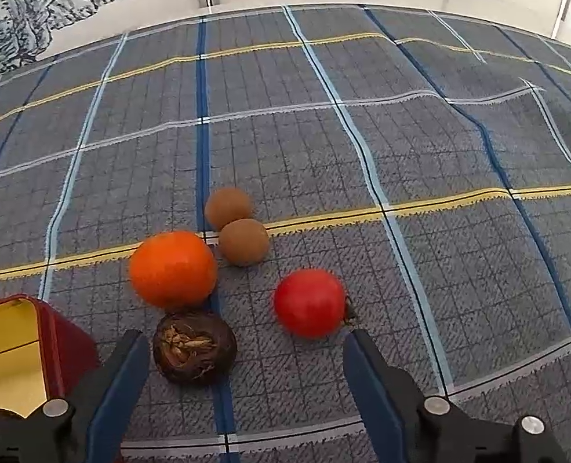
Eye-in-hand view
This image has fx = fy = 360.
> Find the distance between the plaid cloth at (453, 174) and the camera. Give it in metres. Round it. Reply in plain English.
The depth of the plaid cloth at (453, 174) is 0.22 m.
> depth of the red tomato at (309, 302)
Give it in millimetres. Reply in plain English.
The range from the camera to the red tomato at (309, 302) is 148 mm.
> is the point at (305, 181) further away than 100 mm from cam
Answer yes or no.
Yes.
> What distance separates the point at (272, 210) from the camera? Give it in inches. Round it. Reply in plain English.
The camera sees the point at (272, 210) at a depth of 8 in.
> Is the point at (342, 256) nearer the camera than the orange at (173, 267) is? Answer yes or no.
No.
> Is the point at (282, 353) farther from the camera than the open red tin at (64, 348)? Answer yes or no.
Yes.
